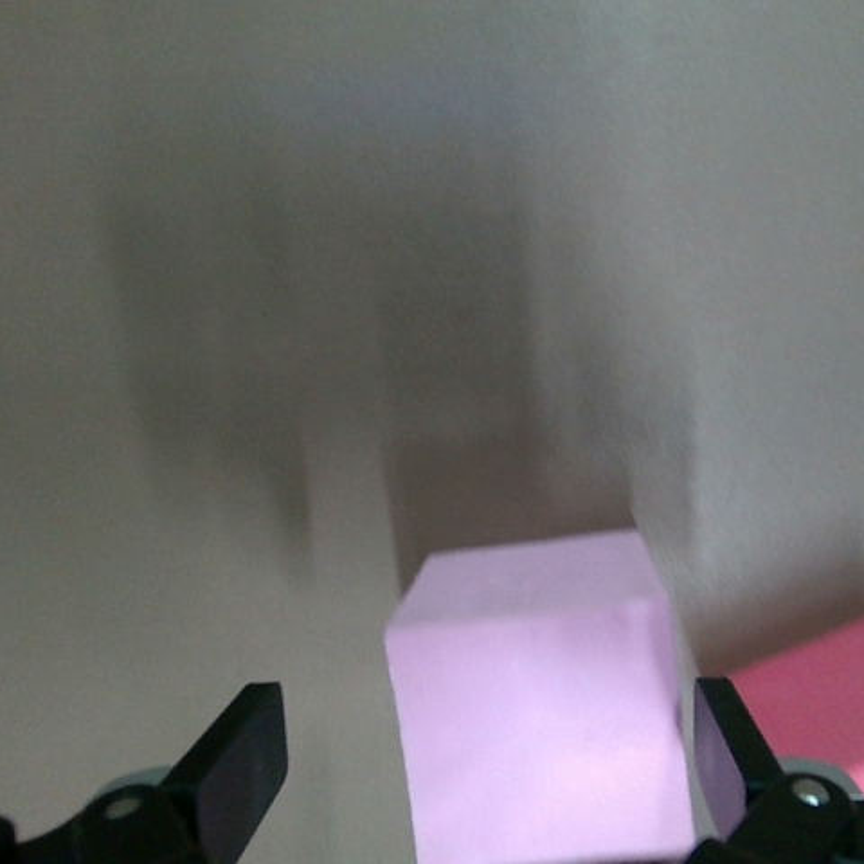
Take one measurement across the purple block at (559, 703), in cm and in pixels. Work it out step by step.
Real span ≈ 5.8 cm
Edges: (400, 722), (677, 690)
Span in the image = √((677 - 400)² + (722 - 690)²) = 279 px
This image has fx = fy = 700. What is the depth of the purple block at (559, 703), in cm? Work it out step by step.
Depth = focal length · real span / span in the image = 700 · 5.8 / 279 = 14.6 cm
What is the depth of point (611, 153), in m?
0.191
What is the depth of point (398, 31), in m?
0.187
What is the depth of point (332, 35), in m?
0.187
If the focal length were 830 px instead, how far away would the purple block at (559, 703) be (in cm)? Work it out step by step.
Depth = focal length · real span / span in the image = 830 · 5.8 / 279 = 17.3 cm
